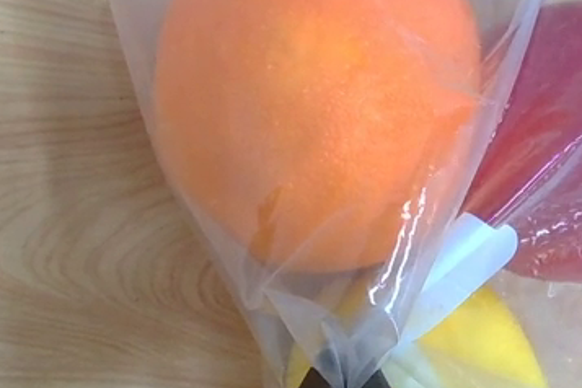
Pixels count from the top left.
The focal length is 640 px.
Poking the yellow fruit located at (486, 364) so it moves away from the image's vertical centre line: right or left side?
Left
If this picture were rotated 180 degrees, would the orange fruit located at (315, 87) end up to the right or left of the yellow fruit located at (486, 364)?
Right
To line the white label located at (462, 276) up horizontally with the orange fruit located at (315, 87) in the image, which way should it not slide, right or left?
Right
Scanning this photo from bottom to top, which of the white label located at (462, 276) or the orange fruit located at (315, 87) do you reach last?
The orange fruit
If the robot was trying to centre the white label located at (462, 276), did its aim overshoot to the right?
No
